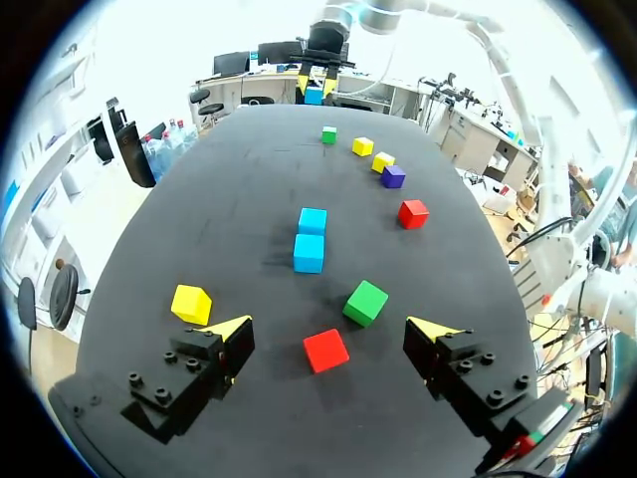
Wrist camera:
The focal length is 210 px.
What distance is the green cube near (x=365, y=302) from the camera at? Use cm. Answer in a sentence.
It's roughly 18.4 cm from the lens.
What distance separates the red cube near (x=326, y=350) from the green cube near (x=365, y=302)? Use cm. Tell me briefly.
Close to 5.7 cm.
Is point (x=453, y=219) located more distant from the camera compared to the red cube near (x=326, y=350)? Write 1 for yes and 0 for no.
1
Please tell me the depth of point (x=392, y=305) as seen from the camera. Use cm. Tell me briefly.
Somewhere near 21.5 cm.
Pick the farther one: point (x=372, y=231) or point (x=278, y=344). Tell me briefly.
Point (x=372, y=231), I'd say.
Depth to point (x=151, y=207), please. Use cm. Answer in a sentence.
It's about 27.1 cm away.
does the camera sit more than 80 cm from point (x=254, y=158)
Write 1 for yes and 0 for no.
0
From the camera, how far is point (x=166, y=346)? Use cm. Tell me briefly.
Somewhere near 15.2 cm.
